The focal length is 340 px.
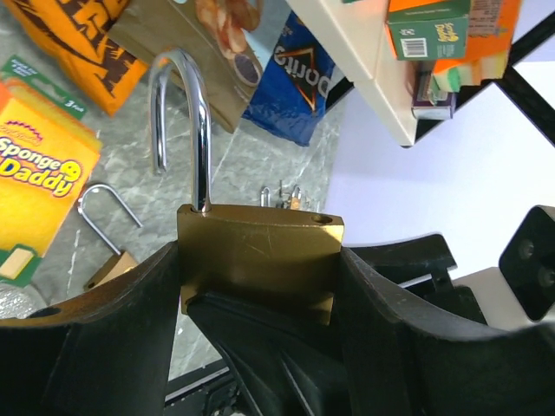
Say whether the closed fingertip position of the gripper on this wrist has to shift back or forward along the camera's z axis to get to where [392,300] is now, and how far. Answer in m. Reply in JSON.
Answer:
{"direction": "back", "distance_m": 0.064}

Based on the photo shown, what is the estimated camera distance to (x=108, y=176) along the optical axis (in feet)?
1.16

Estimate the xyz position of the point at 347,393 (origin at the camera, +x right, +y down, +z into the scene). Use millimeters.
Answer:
(30, 76, 141)

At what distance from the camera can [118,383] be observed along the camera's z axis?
7.9 cm

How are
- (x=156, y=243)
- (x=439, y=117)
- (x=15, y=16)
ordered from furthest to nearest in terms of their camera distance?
1. (x=439, y=117)
2. (x=156, y=243)
3. (x=15, y=16)

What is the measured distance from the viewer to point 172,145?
16.42 inches

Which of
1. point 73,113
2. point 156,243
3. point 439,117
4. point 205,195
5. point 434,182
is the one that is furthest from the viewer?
point 434,182

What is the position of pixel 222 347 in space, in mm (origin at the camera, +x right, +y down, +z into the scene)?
(-23, 58, 143)

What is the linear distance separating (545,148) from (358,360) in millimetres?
781

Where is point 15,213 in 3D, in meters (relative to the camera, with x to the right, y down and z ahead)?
(-0.180, 0.002, 0.231)

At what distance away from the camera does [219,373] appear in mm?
594

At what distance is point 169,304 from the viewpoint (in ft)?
0.38

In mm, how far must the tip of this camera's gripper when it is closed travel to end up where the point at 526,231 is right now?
128

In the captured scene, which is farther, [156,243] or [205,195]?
[156,243]

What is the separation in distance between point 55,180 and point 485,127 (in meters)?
0.79

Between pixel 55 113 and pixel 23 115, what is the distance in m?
0.02

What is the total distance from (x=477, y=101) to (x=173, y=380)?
0.81 meters

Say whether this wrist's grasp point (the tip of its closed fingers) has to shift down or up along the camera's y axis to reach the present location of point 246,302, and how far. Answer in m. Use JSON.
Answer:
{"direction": "down", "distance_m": 0.020}

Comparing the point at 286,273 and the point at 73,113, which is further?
the point at 73,113

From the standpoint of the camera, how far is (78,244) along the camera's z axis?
33.9 centimetres

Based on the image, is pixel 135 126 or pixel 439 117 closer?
pixel 135 126

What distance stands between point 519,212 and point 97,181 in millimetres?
755

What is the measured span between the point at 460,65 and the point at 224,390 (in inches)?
23.55

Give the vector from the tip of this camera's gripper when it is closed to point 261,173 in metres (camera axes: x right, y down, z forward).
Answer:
(-0.020, -0.081, 0.442)

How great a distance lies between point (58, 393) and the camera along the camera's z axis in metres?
0.06

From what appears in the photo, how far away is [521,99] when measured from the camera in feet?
1.48

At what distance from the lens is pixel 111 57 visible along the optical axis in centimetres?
28.8
